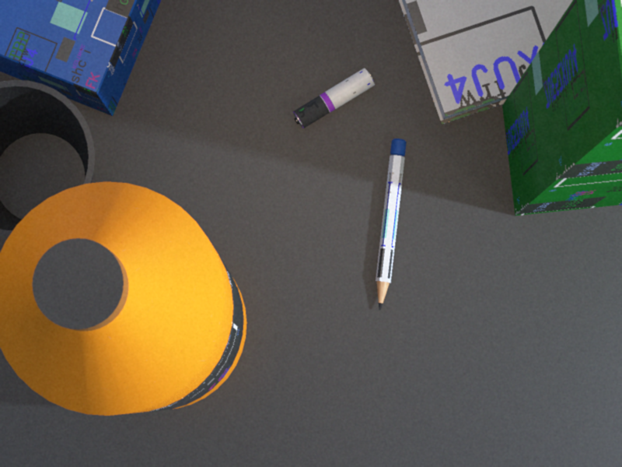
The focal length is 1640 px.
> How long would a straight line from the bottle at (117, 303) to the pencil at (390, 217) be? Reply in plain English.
The pencil at (390, 217) lies at a distance from the bottle at (117, 303) of about 12.9 inches.
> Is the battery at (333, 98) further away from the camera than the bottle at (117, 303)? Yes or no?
yes
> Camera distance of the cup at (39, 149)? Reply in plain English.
The estimated depth of the cup at (39, 149) from the camera is 33.6 inches.
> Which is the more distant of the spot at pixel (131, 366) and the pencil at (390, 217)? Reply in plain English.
In this photo, of the spot at pixel (131, 366) and the pencil at (390, 217), the more distant one is the pencil at (390, 217).
